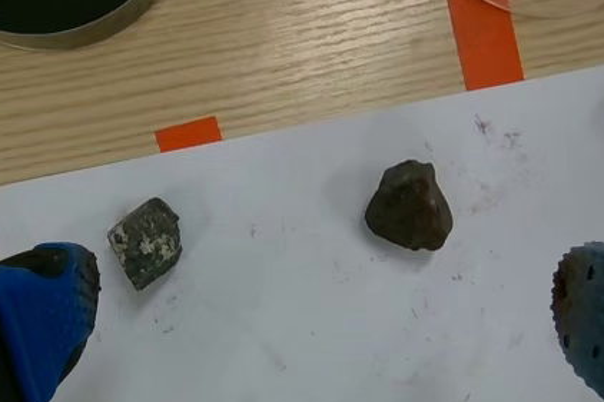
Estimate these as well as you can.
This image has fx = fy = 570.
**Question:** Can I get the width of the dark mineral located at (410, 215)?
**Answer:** 2.6cm

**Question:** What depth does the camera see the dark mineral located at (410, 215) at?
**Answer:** 16.6cm

